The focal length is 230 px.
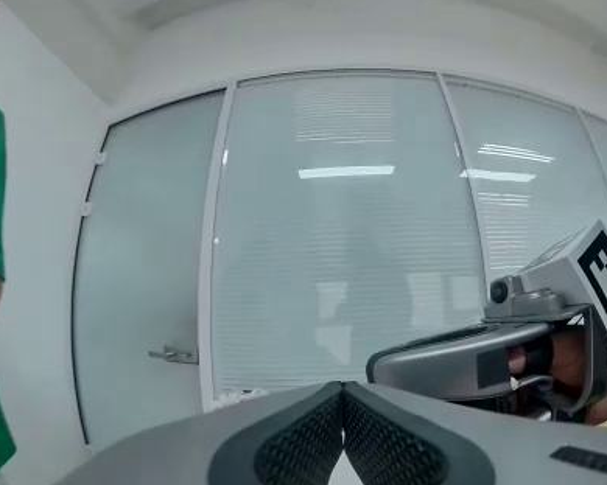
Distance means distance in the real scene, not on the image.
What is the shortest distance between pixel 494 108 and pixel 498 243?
2.585ft

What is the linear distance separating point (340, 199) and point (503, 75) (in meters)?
1.354

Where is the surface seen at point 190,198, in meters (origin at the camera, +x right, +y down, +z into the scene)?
(-0.522, -0.209, 1.061)

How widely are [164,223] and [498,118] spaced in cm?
174.1

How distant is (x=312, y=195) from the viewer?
3.137 feet

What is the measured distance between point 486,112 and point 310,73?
3.111 feet

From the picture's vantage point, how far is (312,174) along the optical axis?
3.218 feet

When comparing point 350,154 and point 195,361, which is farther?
point 350,154

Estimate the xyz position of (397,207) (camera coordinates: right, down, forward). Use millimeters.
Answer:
(370, -145, 885)

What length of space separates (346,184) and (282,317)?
0.587 metres

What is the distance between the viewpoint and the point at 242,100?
3.838 feet

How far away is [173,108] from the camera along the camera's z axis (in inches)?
50.24

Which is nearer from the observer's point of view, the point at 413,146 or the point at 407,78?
the point at 413,146

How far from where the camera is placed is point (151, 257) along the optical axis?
1.021 meters

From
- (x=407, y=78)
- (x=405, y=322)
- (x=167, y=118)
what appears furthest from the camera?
(x=167, y=118)

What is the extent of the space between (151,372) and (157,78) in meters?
1.805

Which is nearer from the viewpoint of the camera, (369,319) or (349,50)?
(369,319)

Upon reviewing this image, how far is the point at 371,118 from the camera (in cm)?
101.5

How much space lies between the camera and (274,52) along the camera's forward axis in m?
1.248

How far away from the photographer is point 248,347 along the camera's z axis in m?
0.838

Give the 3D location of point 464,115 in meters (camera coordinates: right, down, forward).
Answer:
(0.773, -0.659, 0.943)

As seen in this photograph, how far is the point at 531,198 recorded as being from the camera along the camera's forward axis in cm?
77.9

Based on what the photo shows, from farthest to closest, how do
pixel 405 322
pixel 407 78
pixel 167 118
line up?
pixel 167 118
pixel 407 78
pixel 405 322
